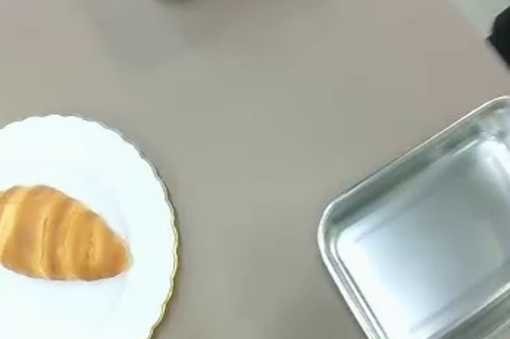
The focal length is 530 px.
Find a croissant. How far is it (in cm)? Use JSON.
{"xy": [38, 232], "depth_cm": 37.3}
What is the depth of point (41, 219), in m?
0.375
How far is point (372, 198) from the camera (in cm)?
35.0
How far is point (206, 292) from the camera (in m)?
0.383
